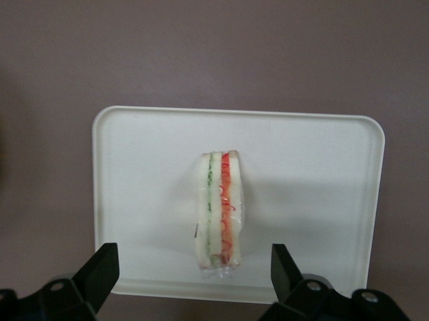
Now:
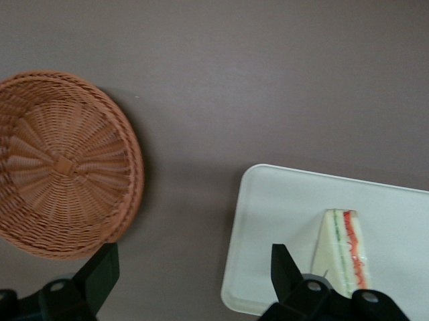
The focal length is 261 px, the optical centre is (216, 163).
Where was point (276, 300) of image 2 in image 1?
[166, 275]
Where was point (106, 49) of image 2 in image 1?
out of view
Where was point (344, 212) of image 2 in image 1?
[223, 155]
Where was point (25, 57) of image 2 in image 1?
out of view
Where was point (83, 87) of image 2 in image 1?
out of view
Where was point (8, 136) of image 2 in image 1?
out of view
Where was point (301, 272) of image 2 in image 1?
[189, 236]
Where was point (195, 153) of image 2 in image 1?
[39, 105]
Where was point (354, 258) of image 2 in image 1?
[223, 202]
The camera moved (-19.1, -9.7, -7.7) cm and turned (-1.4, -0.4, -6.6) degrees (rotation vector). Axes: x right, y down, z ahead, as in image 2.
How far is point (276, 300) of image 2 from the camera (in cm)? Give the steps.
Match in image 1: (166, 275)
Lens distortion: small
Corrected for the turn = (166, 275) rotated by (1.4, 0.4, 6.6) degrees = (156, 261)
Parallax in x = 156 - 276 = -120 px
Pixels from centre = 156 - 216 = -60 px
Depth = (focal length * move right - pixels from centre * move ahead) / parallax = (261 * (-19.1) - (-60) * (-7.7)) / (-120) = (-4985.1 - 462) / (-120) = -5447.1 / (-120) = 45.4 cm
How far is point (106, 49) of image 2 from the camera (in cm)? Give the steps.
Match in image 1: out of view, so can't triangulate
Estimated depth ~ 41.2 cm
